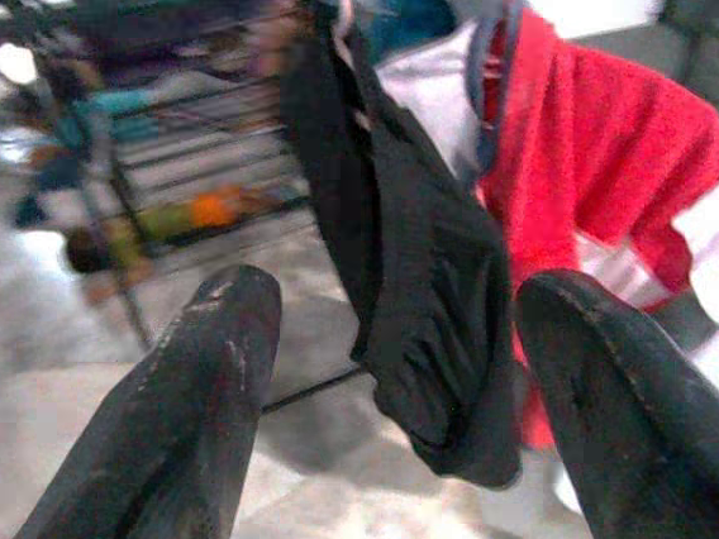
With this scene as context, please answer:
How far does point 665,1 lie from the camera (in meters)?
1.002

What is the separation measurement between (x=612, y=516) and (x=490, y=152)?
457 millimetres

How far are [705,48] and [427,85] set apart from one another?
0.759m

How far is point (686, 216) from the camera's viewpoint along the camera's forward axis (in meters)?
0.463

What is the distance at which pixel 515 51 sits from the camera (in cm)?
44.6

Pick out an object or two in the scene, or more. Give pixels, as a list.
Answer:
- black garment (412,275)

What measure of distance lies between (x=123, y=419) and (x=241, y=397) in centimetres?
2.0

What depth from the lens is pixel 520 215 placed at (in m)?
0.490

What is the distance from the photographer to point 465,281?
1.387 ft

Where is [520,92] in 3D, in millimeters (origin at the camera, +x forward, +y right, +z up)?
(452, 143, 156)

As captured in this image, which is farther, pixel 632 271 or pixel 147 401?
pixel 632 271

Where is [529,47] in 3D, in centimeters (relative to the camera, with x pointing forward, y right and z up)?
(43.7, 14.6, 19.1)

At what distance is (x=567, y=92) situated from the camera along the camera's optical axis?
0.442 meters

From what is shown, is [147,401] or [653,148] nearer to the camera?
[147,401]

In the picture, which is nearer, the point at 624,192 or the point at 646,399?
the point at 646,399

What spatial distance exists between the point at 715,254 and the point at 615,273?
86mm

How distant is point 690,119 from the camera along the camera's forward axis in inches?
16.68

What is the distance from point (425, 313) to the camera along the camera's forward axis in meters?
0.444
